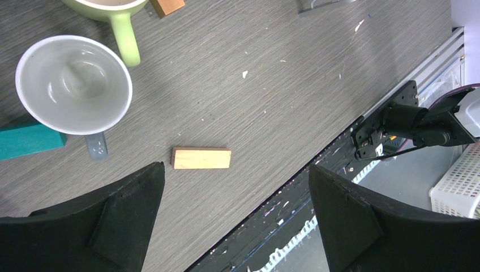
to bring the wooden block at (191, 158) to the lime green mug, closer to camera or farther from camera?
closer
Using the wrist camera's axes, express the position of the lime green mug at (112, 11) relative to the teal block at (29, 139) as left/right, up/down and forward/back distances.
right by 10.0 cm, up by 8.4 cm, back by 5.2 cm
Is the wooden block at (191, 158) narrow enough for the fingers, given they open to 4 cm?
yes
Against the wooden block at (191, 158), is the lime green mug down or up in the picture?
up
Is the wooden block at (191, 158) to the left or right of the teal block at (29, 139) in the image?
right
